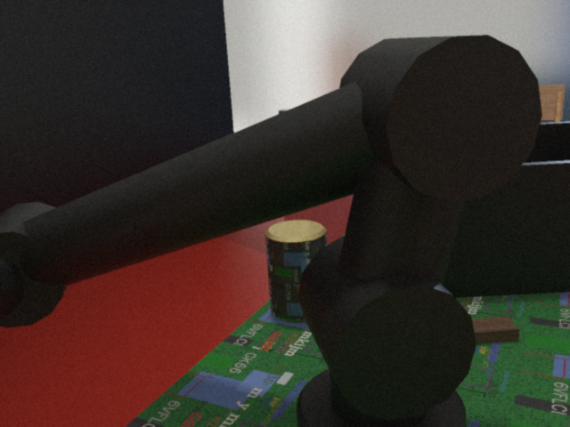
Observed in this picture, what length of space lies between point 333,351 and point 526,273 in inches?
16.78

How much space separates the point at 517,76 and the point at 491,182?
70 millimetres

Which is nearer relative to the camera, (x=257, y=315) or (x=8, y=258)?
(x=8, y=258)

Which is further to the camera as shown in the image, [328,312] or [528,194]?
[528,194]

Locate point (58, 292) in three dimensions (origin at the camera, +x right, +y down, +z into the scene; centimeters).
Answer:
(-23.7, 8.3, 60.0)

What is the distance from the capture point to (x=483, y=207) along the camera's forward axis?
70.0 centimetres

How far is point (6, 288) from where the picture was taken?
22.39 inches

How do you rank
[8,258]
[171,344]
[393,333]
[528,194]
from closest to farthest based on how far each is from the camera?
[393,333], [8,258], [528,194], [171,344]

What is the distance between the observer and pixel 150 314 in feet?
8.31

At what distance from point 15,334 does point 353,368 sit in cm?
238.4

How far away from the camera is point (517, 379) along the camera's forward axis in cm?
55.9

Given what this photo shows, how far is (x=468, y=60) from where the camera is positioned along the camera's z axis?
353 millimetres

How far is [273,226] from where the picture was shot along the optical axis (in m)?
0.71

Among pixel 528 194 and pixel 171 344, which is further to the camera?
pixel 171 344

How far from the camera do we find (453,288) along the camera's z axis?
0.73 meters

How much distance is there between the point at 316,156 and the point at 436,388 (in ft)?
0.63

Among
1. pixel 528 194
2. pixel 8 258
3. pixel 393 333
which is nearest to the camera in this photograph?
pixel 393 333

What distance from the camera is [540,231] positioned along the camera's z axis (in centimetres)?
70.9

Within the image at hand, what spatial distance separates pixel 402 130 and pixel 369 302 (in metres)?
0.12

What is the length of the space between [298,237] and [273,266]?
0.05m

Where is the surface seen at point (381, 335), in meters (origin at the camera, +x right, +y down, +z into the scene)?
(0.067, 0.085, 0.396)

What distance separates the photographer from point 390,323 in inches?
15.54

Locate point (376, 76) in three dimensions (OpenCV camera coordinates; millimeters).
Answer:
(62, -93, 389)
